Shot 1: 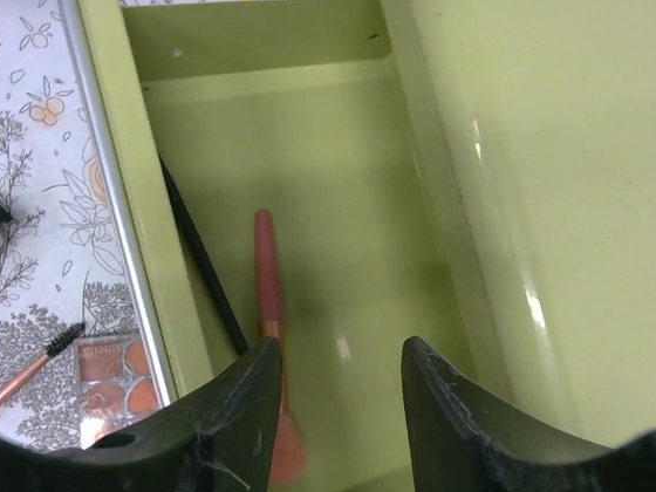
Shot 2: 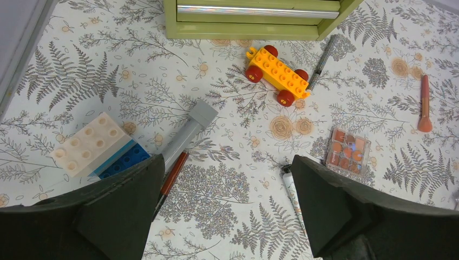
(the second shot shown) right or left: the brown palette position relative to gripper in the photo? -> Right.
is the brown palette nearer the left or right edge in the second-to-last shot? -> Left.
